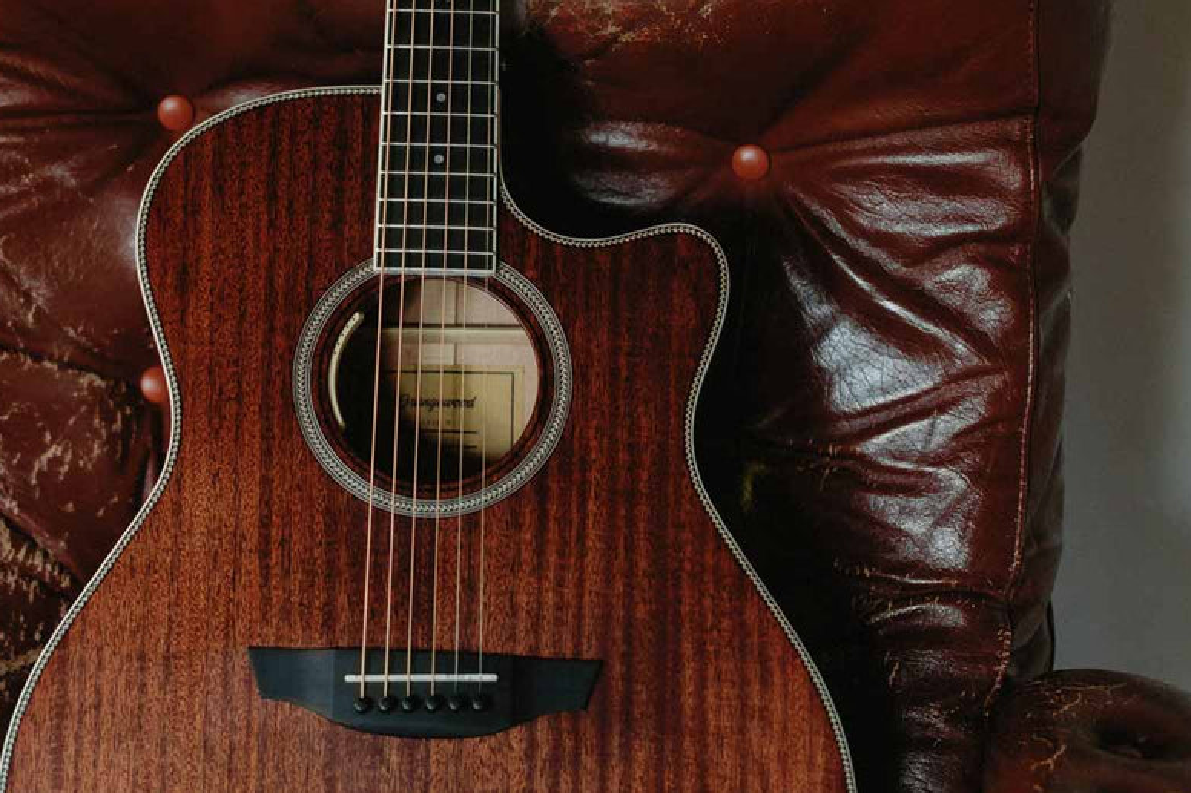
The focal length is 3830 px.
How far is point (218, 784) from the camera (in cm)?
185.1
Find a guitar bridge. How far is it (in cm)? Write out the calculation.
Pixel: (422, 690)
Endpoints: (257, 681), (588, 695)
Apparent span = √((588 - 257)² + (695 - 681)²) = 331 px
Physical span ≈ 16.0 cm
Distance = focal length × physical span / apparent span = 3830 × 16.0 / 331 = 185.1 cm
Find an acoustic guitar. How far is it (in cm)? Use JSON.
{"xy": [422, 531], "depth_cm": 186.8}
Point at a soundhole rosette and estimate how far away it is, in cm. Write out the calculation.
Pixel: (432, 387)
Endpoints: (293, 387), (573, 387)
Apparent span = 573 - 293 = 280 px
Physical span ≈ 13.8 cm
Distance = focal length × physical span / apparent span = 3830 × 13.8 / 280 = 188.8 cm
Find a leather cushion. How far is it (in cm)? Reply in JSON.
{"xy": [616, 102], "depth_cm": 196.4}
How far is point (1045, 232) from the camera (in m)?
1.925
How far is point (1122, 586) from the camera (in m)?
2.352
